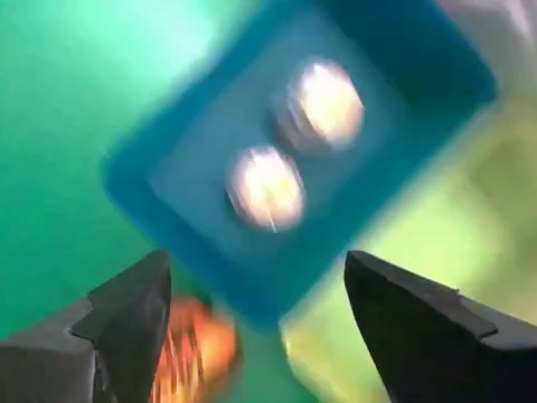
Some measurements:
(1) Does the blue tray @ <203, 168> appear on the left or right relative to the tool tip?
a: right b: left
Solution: b
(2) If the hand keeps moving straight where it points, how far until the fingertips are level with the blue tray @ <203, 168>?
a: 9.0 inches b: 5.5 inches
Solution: b
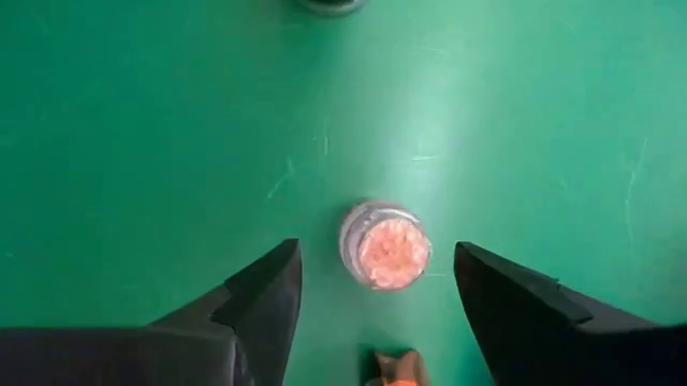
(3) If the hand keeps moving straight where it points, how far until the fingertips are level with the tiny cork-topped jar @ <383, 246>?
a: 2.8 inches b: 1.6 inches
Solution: b
